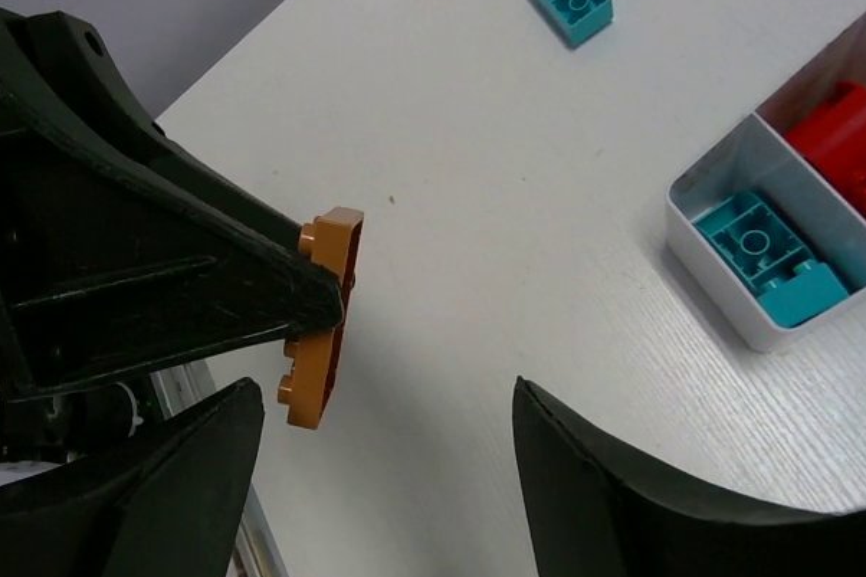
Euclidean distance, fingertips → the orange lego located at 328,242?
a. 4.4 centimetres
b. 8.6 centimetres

a.

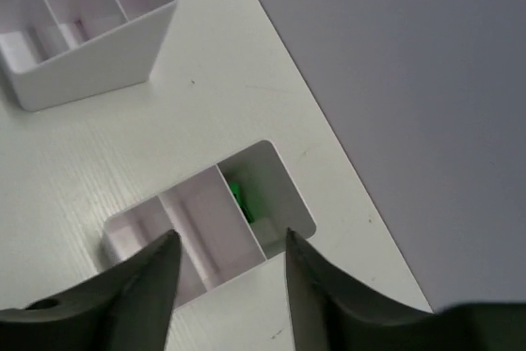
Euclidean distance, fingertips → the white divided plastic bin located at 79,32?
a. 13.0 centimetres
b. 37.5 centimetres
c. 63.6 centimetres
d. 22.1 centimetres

b.

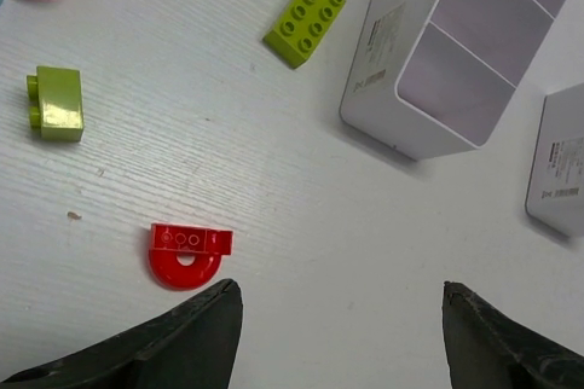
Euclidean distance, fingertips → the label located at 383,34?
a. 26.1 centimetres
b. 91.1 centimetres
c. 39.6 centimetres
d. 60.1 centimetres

a.

